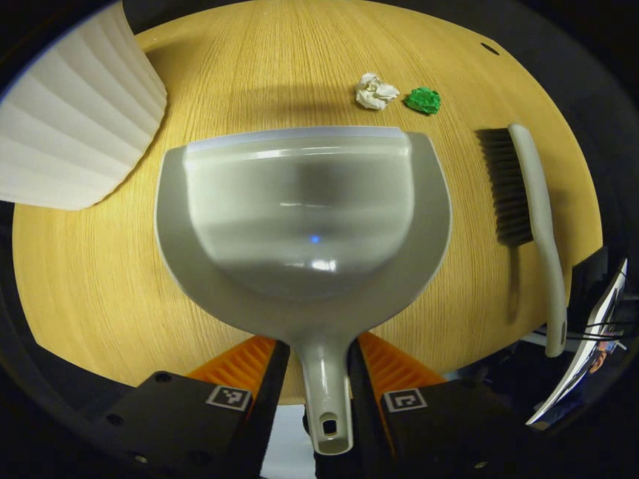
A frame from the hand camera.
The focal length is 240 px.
greater camera distance (the surface at (472, 163), the grey dustpan at (300, 209)) ... The surface at (472, 163)
the surface at (444, 82) distance from lens ... 6.7 inches
closest to lens, the surface at (259, 405) or the surface at (319, 86) ... The surface at (259, 405)
real distance the surface at (259, 405) to the surface at (444, 82) ... 12.6 inches
the grey dustpan at (300, 209) / the surface at (319, 86) distance ... 5.0 inches
